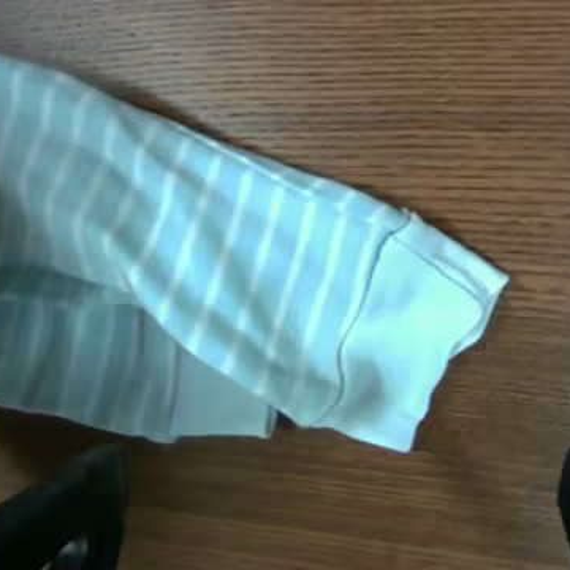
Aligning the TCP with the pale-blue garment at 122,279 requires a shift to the left.
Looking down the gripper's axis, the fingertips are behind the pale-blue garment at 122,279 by 7.8 centimeters.
